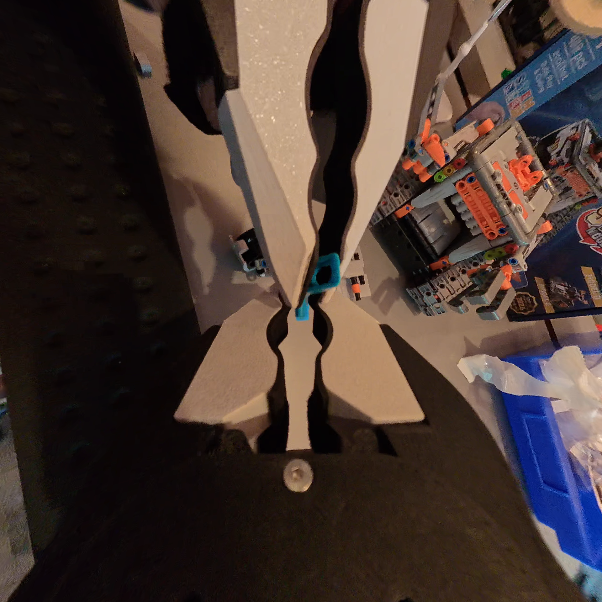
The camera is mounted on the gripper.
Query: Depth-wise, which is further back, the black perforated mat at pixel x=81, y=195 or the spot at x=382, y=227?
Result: The spot at x=382, y=227.
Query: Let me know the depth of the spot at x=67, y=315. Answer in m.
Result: About 0.145 m.
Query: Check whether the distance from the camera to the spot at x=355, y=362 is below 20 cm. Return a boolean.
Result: True
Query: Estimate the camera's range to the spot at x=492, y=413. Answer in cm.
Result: About 30.8 cm.
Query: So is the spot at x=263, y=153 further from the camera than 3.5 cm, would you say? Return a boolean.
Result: True
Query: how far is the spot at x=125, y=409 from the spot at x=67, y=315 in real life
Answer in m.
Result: About 0.063 m.
